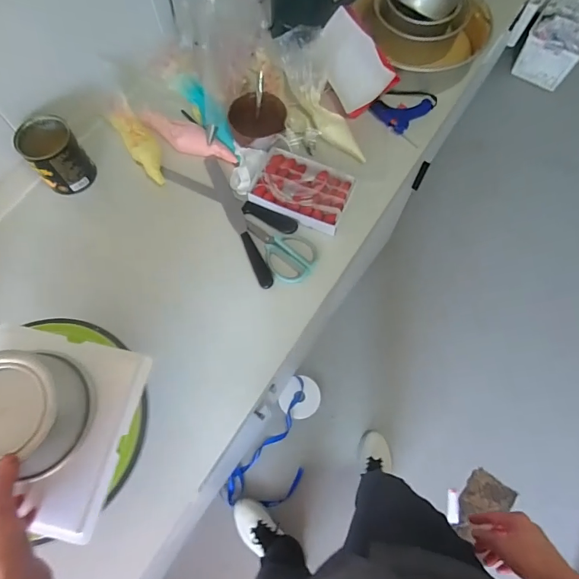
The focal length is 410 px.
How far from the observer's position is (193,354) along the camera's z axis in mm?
689

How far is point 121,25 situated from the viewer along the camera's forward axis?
0.873 meters

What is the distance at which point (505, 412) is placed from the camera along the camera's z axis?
1572mm

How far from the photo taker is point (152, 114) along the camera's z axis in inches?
34.21

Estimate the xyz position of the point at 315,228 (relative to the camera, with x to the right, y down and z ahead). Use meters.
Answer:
(0.051, -0.119, 0.784)

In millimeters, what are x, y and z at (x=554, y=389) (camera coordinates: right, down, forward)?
(1001, 377, 1531)

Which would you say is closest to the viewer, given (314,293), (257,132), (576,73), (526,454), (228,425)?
(228,425)

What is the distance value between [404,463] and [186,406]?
121.0 centimetres

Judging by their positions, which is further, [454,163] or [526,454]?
[454,163]

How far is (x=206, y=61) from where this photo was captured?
85.0 cm

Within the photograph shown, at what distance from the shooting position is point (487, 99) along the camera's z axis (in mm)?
2004

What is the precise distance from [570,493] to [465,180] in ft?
4.686

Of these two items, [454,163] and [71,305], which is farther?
[454,163]

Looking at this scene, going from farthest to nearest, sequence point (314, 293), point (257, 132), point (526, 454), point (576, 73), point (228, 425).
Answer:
point (576, 73), point (526, 454), point (257, 132), point (314, 293), point (228, 425)

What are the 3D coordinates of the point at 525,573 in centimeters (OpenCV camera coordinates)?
(28.7, 34.4, 49.2)

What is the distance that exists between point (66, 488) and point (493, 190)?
6.929 ft

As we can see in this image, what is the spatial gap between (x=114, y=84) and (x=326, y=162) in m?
0.512

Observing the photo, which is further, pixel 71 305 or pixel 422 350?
pixel 422 350

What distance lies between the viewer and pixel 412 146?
2.848 feet

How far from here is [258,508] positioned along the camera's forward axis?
1286 mm

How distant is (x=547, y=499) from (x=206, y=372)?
4.714ft

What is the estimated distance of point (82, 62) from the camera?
34.12 inches

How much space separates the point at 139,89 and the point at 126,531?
84.0 cm
